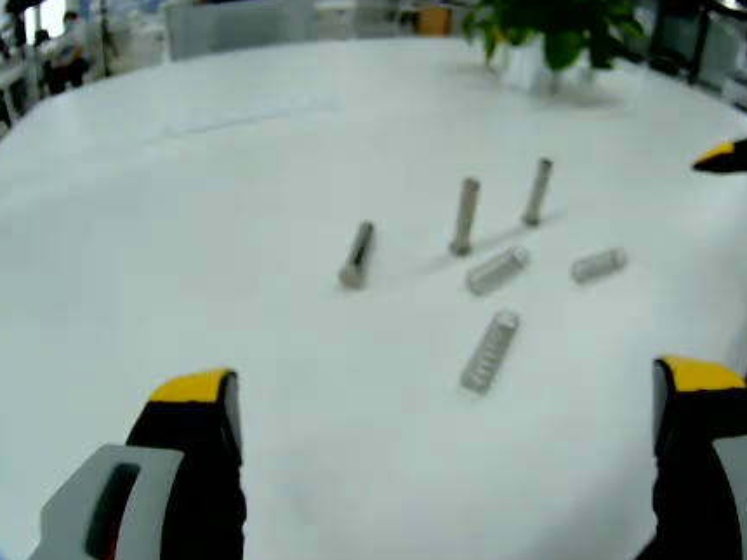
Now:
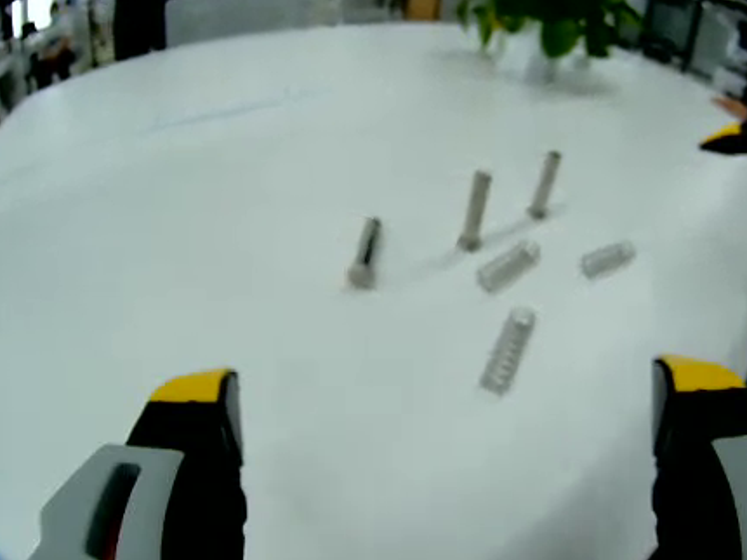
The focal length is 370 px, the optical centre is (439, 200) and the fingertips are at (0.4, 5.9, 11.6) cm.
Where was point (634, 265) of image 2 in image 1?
[627, 271]
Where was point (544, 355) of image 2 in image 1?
[529, 357]
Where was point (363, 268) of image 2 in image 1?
[355, 270]
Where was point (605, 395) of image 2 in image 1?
[591, 398]
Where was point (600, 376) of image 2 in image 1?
[586, 379]
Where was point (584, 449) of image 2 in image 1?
[572, 452]
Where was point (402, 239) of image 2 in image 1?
[395, 243]
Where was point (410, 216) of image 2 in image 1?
[405, 221]
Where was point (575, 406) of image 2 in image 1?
[560, 408]
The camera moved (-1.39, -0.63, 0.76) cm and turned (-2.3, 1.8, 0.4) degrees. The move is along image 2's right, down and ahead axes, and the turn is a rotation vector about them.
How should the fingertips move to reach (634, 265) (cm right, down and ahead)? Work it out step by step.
In image 1: (627, 271)
Lens distortion: too large to triangulate
Depth by eye ~ 26.5 cm
Right of the camera ~ 15.7 cm
Down from the camera ~ 5.2 cm
From the fingertips = (right, down, depth) - fingertips = (15.7, 5.2, 26.5) - (0.4, 5.9, 11.6) = (15.3, -0.7, 14.9) cm
Between the fingers? no
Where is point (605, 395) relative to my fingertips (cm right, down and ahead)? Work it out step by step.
In image 1: (591, 398)
Lens distortion: too large to triangulate
Depth by eye ~ 17.0 cm
Right of the camera ~ 9.2 cm
Down from the camera ~ 10.9 cm
From the fingertips = (right, down, depth) - fingertips = (9.2, 10.9, 17.0) - (0.4, 5.9, 11.6) = (8.8, 5.0, 5.4) cm
Between the fingers? no
